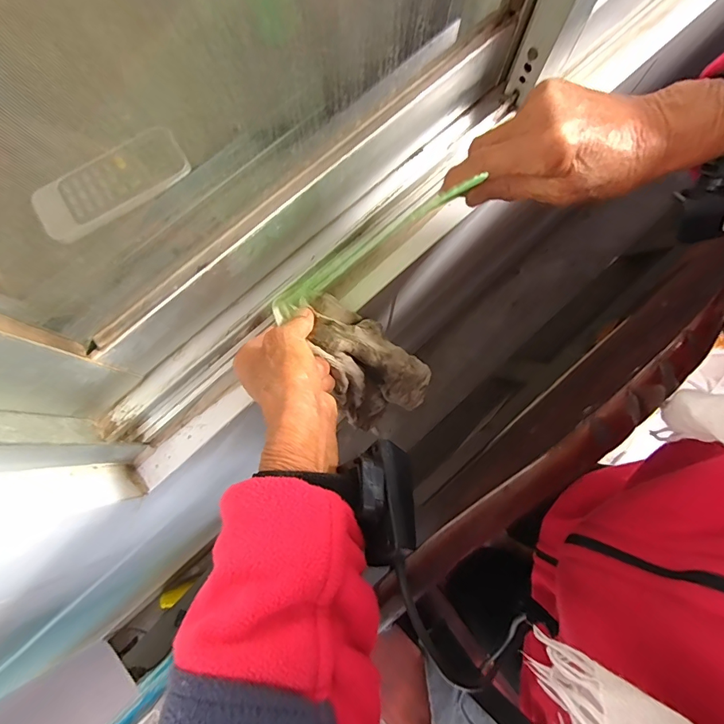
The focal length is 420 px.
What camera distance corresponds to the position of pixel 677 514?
24.9cm

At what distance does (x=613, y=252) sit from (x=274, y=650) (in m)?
1.518

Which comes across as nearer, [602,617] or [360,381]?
[602,617]

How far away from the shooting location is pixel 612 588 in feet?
0.826

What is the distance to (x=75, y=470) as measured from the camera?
28.5 cm

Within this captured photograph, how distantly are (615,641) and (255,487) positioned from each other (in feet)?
0.693

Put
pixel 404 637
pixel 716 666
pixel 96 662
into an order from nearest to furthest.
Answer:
1. pixel 716 666
2. pixel 96 662
3. pixel 404 637

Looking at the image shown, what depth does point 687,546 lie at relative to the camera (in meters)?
0.227

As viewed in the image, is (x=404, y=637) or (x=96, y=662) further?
(x=404, y=637)

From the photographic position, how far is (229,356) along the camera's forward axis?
35.4 centimetres

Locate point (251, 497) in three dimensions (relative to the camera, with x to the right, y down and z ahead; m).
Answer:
(-0.058, 0.072, 0.220)

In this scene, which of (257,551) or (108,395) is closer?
(257,551)

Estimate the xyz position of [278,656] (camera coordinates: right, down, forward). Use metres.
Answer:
(-0.037, 0.132, 0.187)

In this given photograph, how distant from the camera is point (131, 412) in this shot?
0.340 m

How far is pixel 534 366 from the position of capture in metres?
1.033

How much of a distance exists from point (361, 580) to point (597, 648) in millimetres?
140

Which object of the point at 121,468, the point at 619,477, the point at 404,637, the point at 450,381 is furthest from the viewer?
the point at 450,381

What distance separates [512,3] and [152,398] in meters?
0.424

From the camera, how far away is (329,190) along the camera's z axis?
332 millimetres

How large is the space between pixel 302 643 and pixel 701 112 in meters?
0.349

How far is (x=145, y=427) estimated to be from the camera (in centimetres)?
34.0

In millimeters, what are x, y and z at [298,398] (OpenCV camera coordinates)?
(-39, 22, 257)

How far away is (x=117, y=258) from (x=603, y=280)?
47.30 inches
